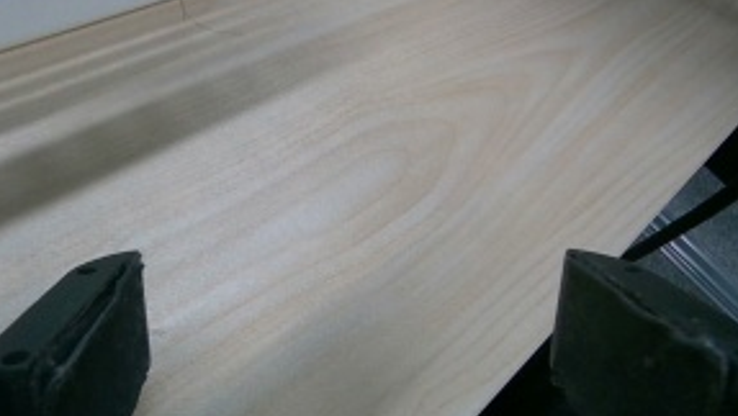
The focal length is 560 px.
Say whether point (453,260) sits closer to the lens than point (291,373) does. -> No
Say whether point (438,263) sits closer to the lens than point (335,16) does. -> Yes
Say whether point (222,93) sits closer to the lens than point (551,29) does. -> Yes
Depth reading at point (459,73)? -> 19.1 centimeters
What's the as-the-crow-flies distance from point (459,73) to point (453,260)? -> 7.2 centimeters
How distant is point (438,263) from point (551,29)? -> 12.5 centimeters
